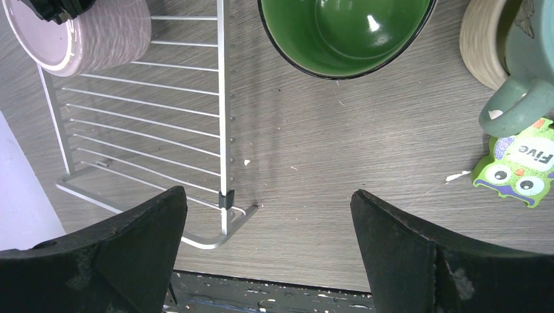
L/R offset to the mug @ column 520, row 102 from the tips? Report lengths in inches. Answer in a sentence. It comes to 4.4 inches to the right.
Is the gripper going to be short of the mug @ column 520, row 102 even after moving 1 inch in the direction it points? No
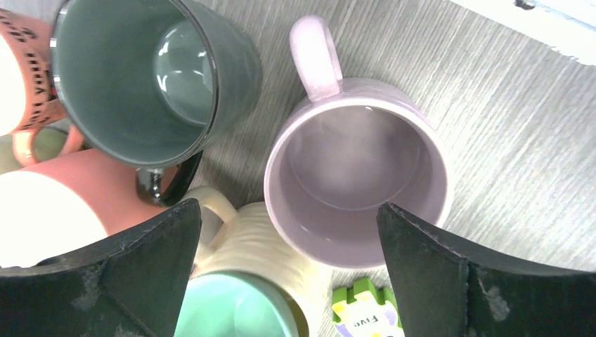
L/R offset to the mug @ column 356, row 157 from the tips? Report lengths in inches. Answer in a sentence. It comes to 2.0 inches to the right.
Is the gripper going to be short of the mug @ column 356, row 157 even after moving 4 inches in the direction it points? No
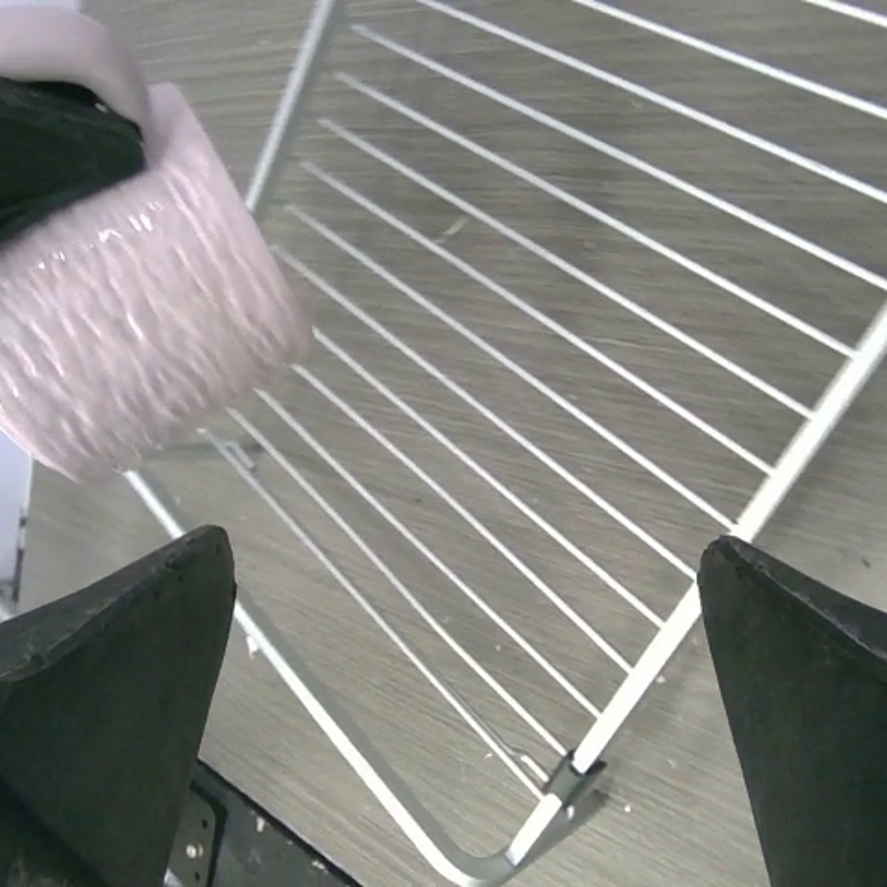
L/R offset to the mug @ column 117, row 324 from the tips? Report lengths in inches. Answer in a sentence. It comes to 3.7 inches to the left.
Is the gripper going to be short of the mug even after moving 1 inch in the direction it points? Yes
